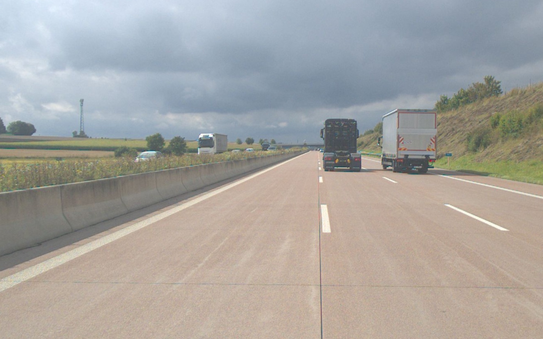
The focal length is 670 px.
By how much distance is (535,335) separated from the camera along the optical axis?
18.0ft

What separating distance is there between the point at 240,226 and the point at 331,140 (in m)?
35.0

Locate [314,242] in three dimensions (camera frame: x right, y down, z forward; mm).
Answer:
(696, 1129, 10734)

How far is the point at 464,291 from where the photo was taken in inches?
277

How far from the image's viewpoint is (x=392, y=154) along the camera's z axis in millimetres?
44716

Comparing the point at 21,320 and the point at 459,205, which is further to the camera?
the point at 459,205

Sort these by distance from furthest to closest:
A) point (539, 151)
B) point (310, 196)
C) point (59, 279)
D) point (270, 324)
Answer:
point (539, 151) → point (310, 196) → point (59, 279) → point (270, 324)

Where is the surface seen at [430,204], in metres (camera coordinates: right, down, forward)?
(4.39, 0.92, 18.18)

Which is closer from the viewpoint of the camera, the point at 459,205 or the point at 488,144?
the point at 459,205

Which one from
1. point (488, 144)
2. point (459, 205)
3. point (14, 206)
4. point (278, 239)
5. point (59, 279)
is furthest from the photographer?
point (488, 144)

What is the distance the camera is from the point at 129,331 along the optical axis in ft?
18.5

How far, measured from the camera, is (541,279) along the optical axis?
7.68 meters

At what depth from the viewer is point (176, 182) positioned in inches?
851

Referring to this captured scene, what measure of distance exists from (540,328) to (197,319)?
303 cm

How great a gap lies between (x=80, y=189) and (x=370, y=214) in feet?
21.2

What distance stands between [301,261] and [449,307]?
2.96 meters

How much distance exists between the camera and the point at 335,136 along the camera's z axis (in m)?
47.7

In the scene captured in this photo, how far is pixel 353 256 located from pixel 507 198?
12793 mm

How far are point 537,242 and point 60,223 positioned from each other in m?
8.13

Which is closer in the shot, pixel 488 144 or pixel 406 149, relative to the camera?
pixel 406 149

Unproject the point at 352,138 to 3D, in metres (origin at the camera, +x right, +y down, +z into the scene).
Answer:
(5.85, -2.10, 47.57)

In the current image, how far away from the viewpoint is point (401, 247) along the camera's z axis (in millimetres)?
10346

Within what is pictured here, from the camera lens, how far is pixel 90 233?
12.0 m
